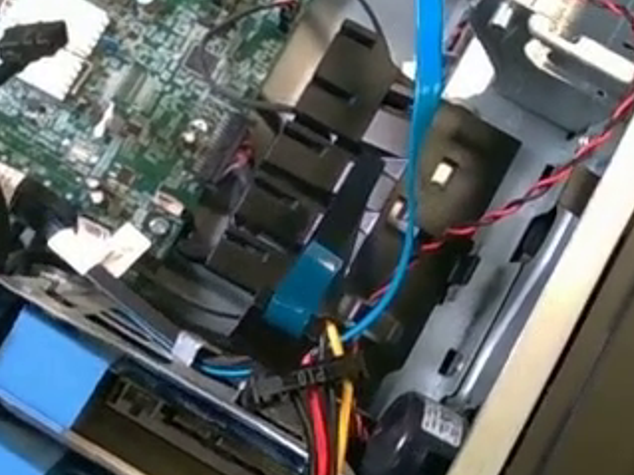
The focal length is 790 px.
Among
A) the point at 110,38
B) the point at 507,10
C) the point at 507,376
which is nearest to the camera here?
the point at 507,376

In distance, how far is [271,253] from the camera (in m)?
0.27

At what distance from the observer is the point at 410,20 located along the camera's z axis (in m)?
0.37

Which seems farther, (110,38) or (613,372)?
(110,38)

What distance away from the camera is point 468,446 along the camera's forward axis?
0.623 feet

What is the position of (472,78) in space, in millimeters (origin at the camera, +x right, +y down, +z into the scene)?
(52, -55, 274)

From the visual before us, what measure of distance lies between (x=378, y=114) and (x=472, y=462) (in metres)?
0.13

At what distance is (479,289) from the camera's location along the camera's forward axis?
264mm

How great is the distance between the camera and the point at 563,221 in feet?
0.80

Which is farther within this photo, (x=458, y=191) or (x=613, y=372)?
(x=458, y=191)

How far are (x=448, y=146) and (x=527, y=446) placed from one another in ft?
0.36

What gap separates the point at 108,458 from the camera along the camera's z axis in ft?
0.65

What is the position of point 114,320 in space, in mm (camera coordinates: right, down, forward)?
(-67, 27, 252)

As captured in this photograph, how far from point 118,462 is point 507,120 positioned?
168 mm

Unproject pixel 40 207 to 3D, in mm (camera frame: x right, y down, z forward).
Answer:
(-103, -11, 281)

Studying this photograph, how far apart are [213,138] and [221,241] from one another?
0.09 metres

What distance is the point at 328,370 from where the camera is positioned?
168 mm

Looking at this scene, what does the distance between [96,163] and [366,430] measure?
167 mm

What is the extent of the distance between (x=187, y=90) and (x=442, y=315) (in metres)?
0.15

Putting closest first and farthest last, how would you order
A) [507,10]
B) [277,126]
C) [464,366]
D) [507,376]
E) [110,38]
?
[507,376] → [507,10] → [464,366] → [110,38] → [277,126]

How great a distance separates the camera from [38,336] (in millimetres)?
195

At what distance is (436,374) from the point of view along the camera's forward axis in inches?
10.39

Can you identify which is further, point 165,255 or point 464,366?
point 165,255
